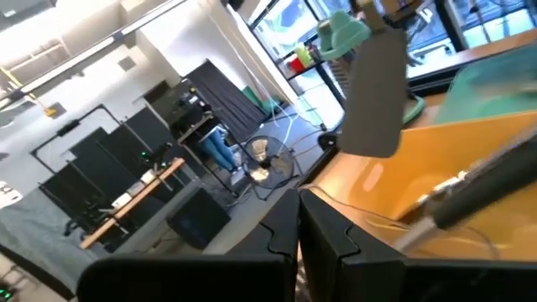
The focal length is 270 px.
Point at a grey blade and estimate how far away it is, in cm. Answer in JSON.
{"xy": [378, 92], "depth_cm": 24.4}
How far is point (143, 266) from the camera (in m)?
0.035
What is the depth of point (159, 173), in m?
2.926
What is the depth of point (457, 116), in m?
0.402
